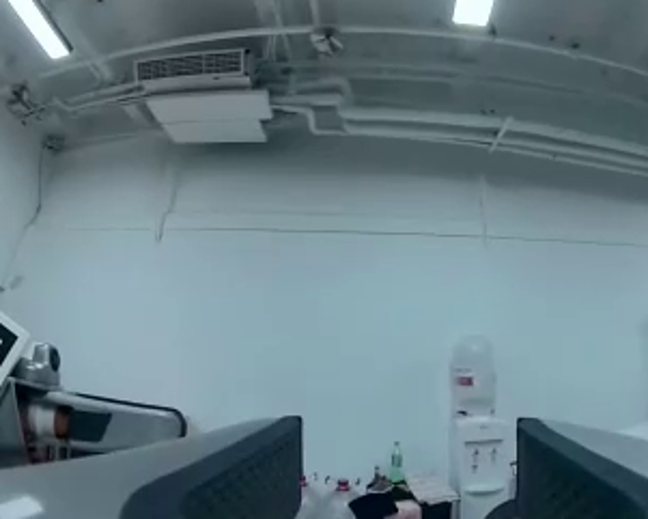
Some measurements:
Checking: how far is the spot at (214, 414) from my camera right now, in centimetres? about 212.7 cm
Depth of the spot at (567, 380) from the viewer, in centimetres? about 178.3 cm
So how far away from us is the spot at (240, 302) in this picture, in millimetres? about 2355 mm
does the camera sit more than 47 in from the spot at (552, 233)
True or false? true
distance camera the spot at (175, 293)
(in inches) about 96.9 in
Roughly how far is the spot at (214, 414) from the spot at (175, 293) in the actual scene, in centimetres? about 91.8 cm
